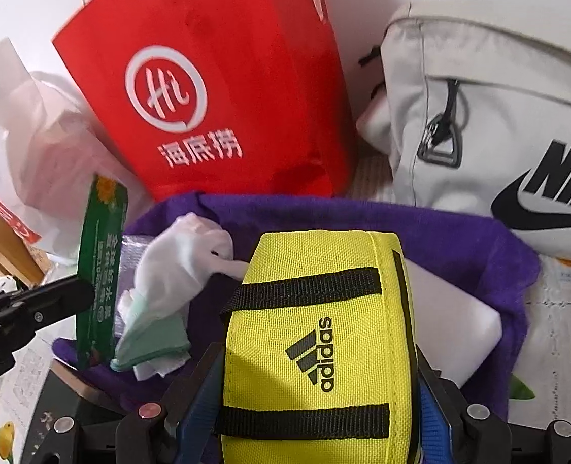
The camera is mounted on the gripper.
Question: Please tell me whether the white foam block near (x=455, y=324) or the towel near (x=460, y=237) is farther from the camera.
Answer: The towel.

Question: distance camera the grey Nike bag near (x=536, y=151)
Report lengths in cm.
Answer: Approximately 14.8 cm.

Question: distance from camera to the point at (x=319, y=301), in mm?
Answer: Approximately 107 mm.

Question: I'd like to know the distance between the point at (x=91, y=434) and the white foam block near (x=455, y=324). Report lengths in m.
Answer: Approximately 0.160 m.

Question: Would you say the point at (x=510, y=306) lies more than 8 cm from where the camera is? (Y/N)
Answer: Y.

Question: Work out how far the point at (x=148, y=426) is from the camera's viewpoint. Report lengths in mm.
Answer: Approximately 65 mm.

